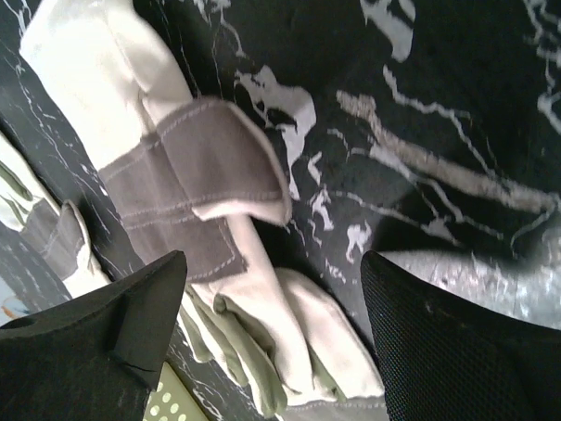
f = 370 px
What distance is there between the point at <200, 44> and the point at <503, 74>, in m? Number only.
0.114
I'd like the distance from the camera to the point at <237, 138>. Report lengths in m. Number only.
0.114
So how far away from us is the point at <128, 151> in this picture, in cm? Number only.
20.3
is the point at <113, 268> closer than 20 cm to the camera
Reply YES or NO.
NO.
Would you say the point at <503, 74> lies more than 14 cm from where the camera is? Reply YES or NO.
NO.
